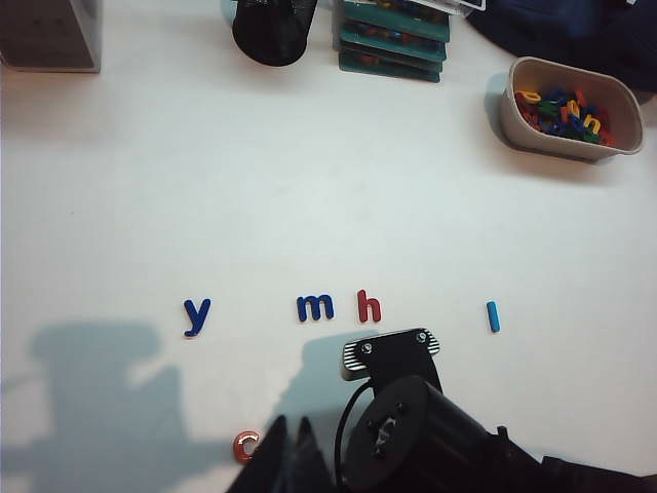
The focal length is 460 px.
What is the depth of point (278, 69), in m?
0.53
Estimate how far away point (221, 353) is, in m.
0.41
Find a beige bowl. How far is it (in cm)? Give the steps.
Position in the image: (530, 74)
Opposite edges: (565, 155), (582, 69)
Size in the image = √((582 − 565)² + (155 − 69)²) = 88 px
Physical size ≈ 11.5 cm
Depth = focal length × physical size / size in the image = 460 × 11.5 / 88 = 60.1 cm
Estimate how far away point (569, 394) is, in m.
0.48
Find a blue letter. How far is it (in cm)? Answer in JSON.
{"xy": [197, 318], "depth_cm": 41.2}
